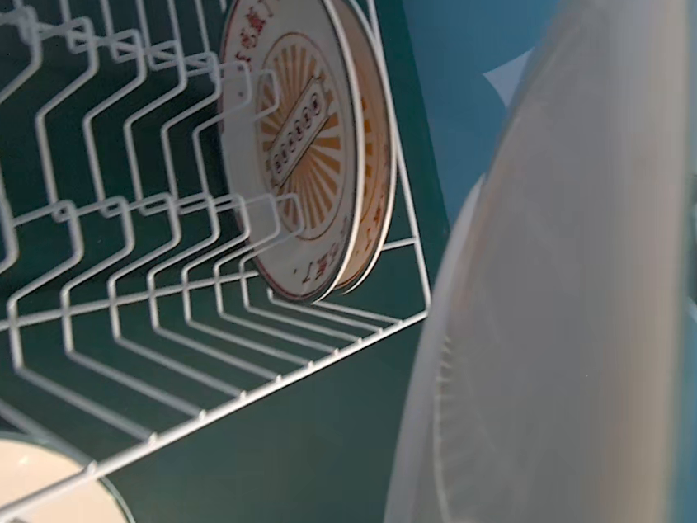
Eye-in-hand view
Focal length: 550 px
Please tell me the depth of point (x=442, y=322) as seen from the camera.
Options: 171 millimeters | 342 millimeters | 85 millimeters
85 millimeters

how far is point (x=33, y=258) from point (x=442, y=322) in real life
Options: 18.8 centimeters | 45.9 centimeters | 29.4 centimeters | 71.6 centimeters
29.4 centimeters

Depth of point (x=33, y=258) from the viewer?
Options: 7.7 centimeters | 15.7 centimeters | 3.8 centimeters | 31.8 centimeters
31.8 centimeters

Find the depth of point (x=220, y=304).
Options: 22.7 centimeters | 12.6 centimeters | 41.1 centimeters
41.1 centimeters

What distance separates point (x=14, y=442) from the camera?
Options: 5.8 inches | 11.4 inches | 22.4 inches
11.4 inches

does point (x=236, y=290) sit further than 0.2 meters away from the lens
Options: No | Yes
Yes

